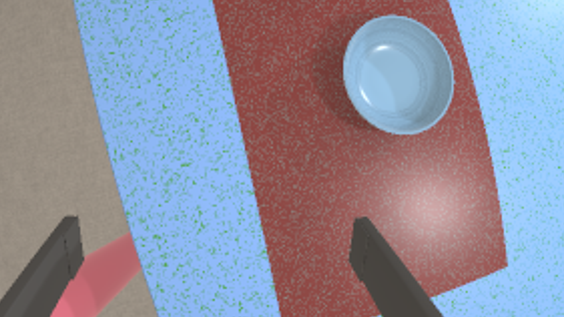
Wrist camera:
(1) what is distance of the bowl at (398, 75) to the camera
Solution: About 0.453 m.
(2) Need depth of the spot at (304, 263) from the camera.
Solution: About 0.437 m.
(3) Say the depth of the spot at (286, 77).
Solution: About 0.442 m.
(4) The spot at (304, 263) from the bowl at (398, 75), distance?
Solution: About 0.229 m.
